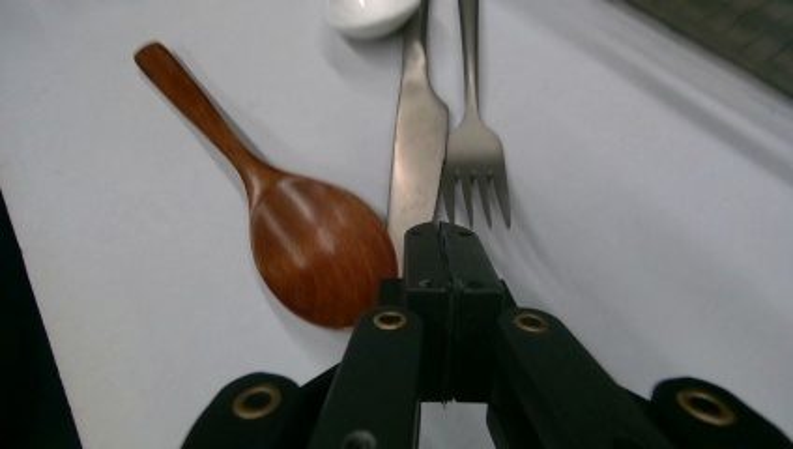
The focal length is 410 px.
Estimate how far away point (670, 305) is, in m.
0.121
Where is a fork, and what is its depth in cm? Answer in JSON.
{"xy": [474, 152], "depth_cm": 15.3}
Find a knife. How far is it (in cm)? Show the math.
Location: (421, 111)
Edges: (394, 134), (445, 139)
Size in the image = sqrt((445 - 394)^2 + (139 - 134)^2) = 51 px
Physical size ≈ 2.0 cm
Distance from the camera = focal length * physical size / size in the image = 410 * 2.0 / 51 = 16.1 cm
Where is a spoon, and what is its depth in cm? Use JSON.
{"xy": [365, 19], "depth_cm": 17.8}
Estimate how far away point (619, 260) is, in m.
0.129
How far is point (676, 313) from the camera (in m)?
0.120
